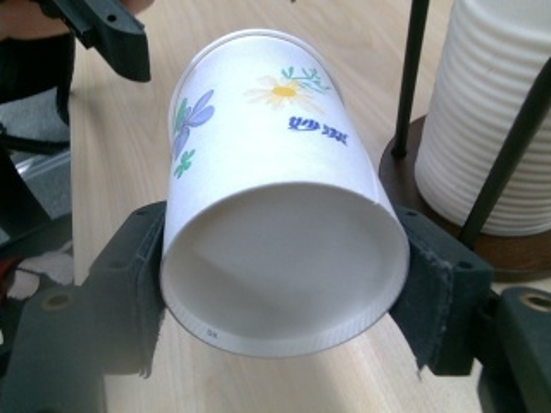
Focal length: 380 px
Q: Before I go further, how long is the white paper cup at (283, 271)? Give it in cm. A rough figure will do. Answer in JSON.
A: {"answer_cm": 8}
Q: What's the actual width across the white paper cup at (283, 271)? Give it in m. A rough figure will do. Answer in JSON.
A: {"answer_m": 0.04}
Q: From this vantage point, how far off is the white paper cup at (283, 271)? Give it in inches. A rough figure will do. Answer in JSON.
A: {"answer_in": 3}
